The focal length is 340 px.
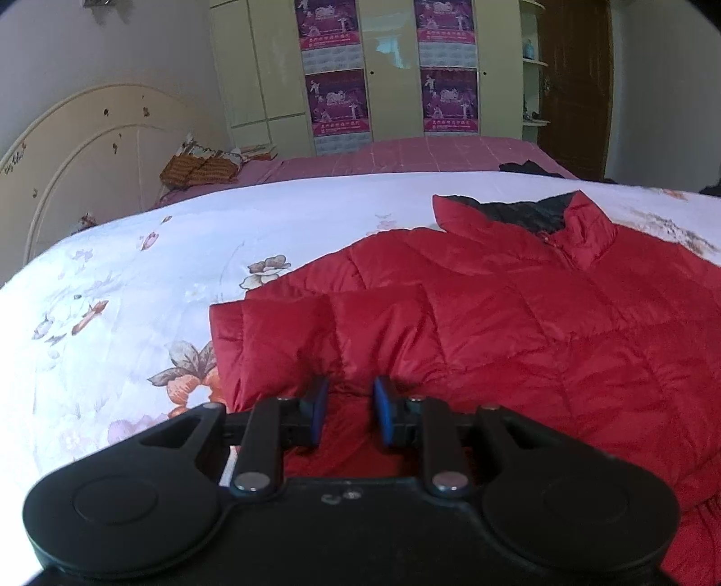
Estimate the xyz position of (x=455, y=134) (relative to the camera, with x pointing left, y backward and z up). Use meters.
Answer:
(-0.691, -1.989, 1.147)

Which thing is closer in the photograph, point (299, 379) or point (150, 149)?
point (299, 379)

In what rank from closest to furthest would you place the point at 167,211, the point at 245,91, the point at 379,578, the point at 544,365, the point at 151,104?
the point at 379,578
the point at 544,365
the point at 167,211
the point at 151,104
the point at 245,91

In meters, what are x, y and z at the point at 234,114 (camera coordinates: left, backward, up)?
(0.824, -1.939, 1.304)

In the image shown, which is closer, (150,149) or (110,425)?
(110,425)

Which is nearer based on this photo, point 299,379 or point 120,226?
point 299,379

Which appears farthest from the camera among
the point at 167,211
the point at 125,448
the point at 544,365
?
the point at 167,211

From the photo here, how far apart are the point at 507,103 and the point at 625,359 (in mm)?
2358

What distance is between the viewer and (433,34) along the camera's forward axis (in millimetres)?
1554

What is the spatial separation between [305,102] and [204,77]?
69.8cm

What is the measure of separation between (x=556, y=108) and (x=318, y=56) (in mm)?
1963

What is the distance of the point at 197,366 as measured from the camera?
194 mm

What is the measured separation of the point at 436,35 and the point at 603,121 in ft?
5.910

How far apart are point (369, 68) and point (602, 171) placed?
7.713 ft

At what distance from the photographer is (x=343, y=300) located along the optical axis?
0.169 metres

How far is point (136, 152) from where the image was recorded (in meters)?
1.093

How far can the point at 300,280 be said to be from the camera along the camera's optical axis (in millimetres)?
223

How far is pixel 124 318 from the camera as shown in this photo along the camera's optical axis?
241 millimetres

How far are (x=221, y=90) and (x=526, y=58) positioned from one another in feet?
7.335

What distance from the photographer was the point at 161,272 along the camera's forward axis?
292mm

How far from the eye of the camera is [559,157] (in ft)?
7.634

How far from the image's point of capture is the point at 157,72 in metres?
1.129

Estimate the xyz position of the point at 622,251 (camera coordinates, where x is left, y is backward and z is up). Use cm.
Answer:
(-22.7, -21.3, 4.4)
